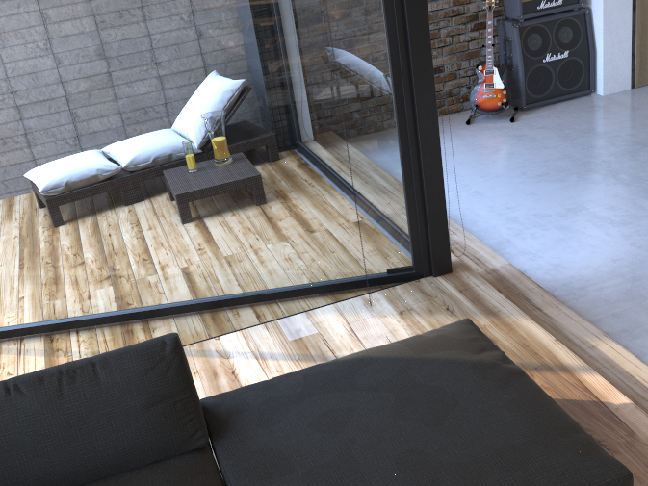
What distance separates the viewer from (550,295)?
3996 millimetres

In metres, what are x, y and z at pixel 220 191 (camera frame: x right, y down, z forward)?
(-0.48, -0.24, 4.00)

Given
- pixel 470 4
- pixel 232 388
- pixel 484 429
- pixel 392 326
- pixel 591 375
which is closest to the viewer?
pixel 484 429

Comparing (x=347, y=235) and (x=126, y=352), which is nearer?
(x=126, y=352)

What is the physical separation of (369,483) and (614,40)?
5728 mm

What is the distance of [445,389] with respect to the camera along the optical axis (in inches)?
102

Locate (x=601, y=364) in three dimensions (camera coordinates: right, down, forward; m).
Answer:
(1.13, 0.49, 3.41)

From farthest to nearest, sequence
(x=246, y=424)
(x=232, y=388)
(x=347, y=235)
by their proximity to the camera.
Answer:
(x=347, y=235) → (x=232, y=388) → (x=246, y=424)

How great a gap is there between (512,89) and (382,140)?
3.56m

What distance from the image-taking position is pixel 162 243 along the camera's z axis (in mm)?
4101

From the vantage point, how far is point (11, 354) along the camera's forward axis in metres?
4.15

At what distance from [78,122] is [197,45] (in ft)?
2.10

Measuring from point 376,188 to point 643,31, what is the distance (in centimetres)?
412

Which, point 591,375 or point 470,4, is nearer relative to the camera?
point 591,375

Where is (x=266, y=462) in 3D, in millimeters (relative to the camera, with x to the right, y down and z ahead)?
(-166, 631, 2426)

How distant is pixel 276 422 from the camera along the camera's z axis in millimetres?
2588

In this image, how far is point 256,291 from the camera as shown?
13.8 ft

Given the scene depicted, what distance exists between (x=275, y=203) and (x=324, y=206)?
9.0 inches

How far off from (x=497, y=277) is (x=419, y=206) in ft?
1.97

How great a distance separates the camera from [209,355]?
378 cm

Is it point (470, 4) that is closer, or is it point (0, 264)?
point (0, 264)

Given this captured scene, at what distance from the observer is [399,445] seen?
2378 mm

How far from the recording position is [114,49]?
12.3 feet
